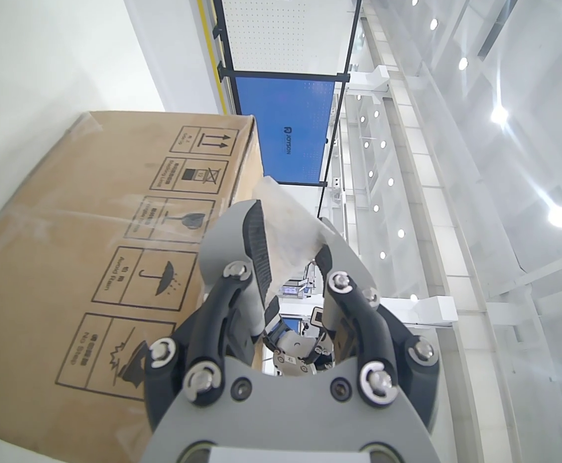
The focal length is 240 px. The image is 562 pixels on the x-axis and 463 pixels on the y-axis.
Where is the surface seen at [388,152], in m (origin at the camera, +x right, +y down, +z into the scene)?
(4.906, -3.625, 10.466)

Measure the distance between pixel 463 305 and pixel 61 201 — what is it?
8971mm

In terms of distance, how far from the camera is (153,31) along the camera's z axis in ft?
3.717

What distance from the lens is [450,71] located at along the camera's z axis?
26.760ft

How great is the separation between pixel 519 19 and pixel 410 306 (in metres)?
8.868

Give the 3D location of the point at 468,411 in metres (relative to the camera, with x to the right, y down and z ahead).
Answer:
(5.138, 4.986, 5.957)

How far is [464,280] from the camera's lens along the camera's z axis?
707.7 cm

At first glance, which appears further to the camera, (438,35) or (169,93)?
(438,35)

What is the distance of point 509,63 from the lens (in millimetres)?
5841

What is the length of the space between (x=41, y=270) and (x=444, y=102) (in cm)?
1200.1

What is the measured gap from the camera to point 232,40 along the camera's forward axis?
6.048ft

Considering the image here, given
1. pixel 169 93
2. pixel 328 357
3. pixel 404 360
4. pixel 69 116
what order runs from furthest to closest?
pixel 169 93
pixel 328 357
pixel 69 116
pixel 404 360

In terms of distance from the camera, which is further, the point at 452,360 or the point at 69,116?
the point at 452,360

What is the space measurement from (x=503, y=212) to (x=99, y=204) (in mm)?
9737

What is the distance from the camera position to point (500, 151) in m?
6.745

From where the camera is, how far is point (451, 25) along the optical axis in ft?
24.092

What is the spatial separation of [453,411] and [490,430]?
3.835 ft

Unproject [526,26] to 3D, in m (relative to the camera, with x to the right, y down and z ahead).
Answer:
(6.633, -5.577, 5.018)

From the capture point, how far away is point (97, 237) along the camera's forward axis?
0.473ft

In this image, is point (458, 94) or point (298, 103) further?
point (458, 94)

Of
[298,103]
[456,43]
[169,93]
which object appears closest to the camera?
[169,93]

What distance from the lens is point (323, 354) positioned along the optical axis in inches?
13.63

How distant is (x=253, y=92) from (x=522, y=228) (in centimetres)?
836.0
